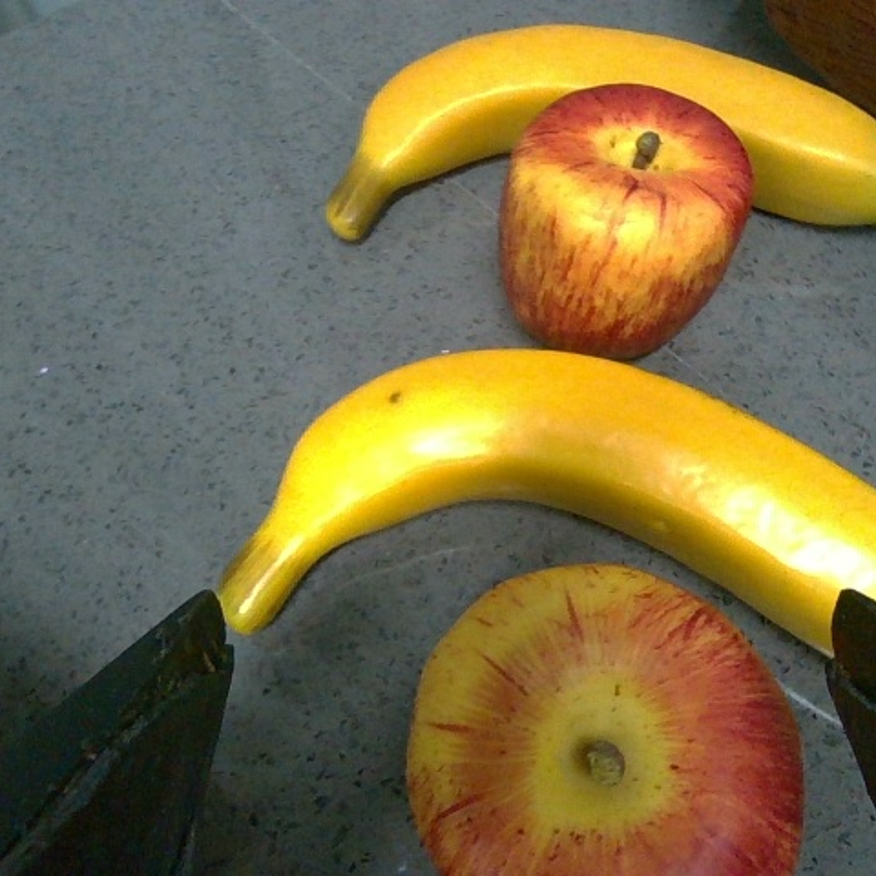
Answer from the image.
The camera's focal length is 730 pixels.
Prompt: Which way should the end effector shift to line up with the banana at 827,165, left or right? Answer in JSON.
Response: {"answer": "right"}

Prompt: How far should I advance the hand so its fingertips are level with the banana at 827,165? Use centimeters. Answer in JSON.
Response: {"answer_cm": 16.5}

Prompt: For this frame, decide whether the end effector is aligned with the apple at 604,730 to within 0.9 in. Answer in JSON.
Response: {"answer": false}

